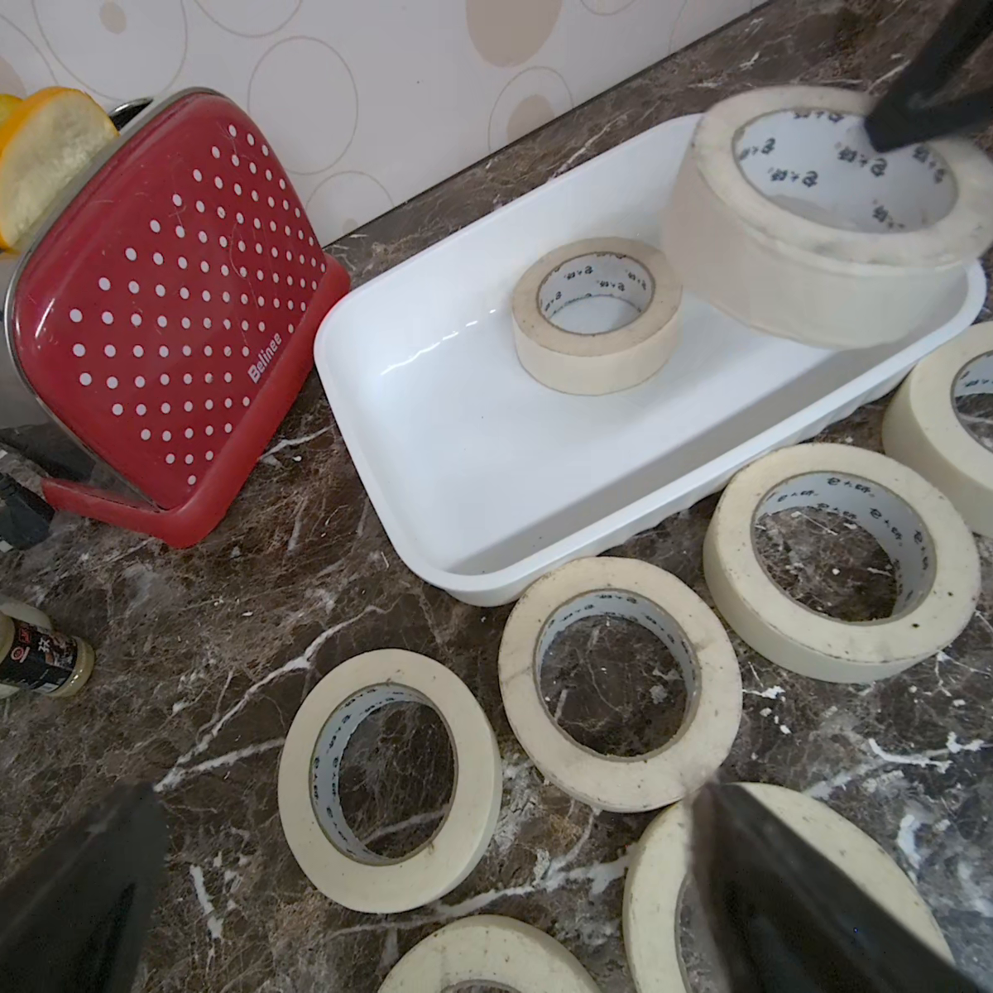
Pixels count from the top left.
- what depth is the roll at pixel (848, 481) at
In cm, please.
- Its depth is about 30.2cm.
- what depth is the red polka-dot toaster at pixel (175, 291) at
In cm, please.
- Its depth is about 34.8cm.
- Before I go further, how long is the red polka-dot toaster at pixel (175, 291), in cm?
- It comes to about 30.6cm.
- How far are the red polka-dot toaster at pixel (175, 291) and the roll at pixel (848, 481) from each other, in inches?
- ~15.9in
